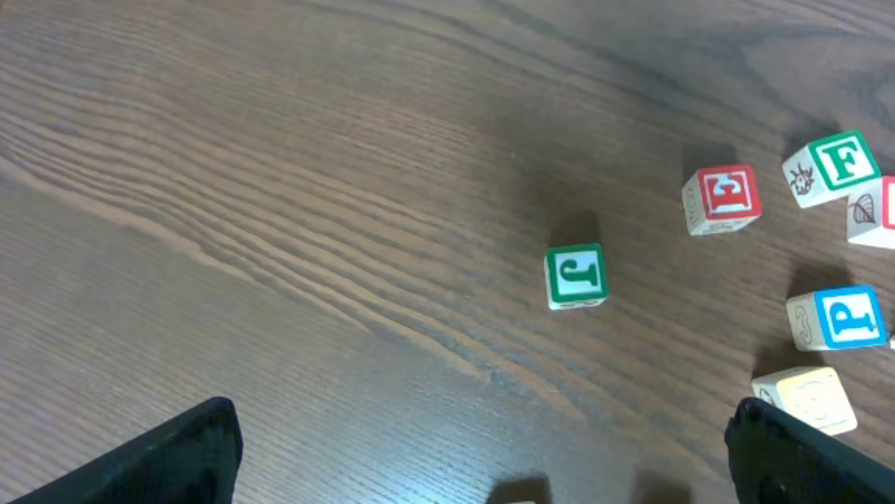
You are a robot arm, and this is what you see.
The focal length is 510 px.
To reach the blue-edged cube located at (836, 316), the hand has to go right.
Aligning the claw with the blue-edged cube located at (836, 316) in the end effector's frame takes 18.1 centimetres right and 6.9 centimetres down.
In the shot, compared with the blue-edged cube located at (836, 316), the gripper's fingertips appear lower.
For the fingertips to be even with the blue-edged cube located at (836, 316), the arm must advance 14.2 centimetres.
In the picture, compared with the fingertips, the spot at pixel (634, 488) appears lower.
